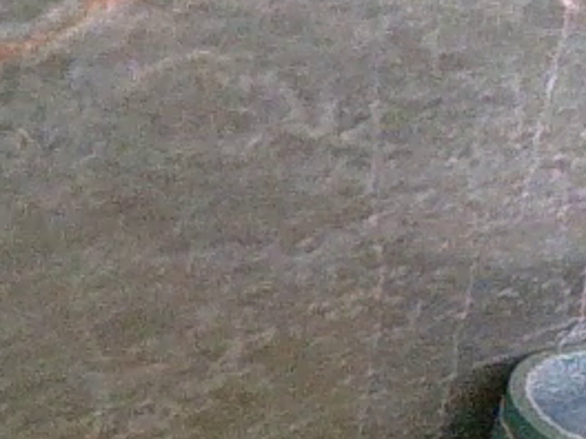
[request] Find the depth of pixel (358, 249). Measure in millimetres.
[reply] About 66 millimetres from the camera.
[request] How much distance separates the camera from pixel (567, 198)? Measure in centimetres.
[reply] Roughly 7.7 centimetres from the viewpoint.
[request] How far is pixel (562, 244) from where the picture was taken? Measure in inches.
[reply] That's 3.1 inches.
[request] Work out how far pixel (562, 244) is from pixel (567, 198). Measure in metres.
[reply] They're about 0.005 metres apart.
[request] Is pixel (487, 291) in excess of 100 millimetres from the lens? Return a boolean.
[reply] false
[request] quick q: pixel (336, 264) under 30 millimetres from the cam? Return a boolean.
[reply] false
